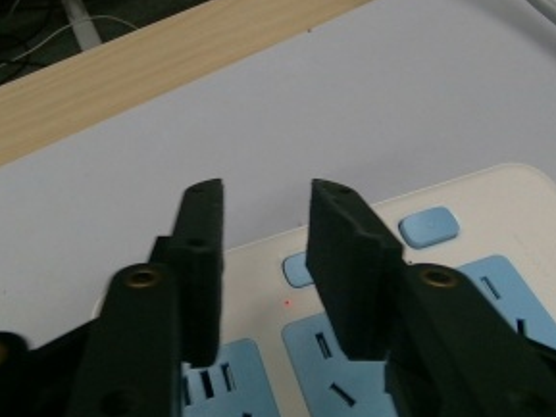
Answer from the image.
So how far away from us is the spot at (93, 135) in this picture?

0.212 m

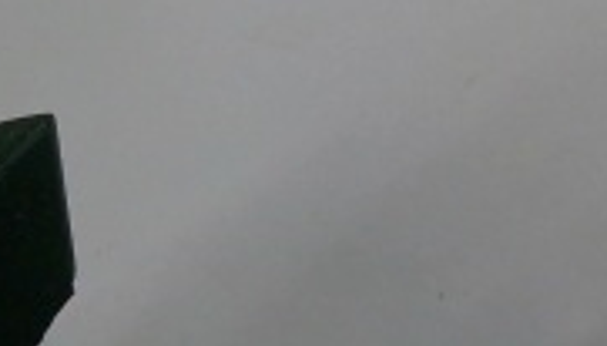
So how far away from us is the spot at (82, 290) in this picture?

0.199 m

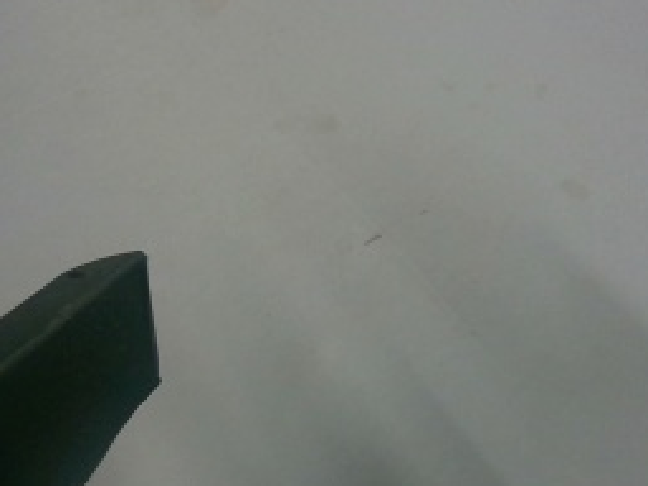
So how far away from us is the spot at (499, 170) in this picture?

0.182 m

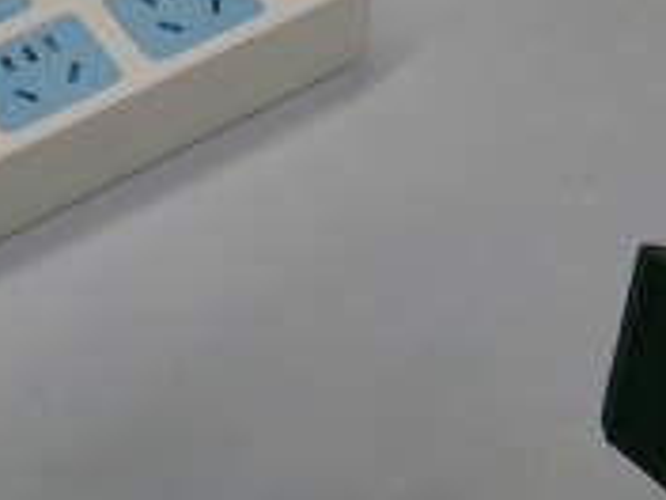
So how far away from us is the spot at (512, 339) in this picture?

0.193 m

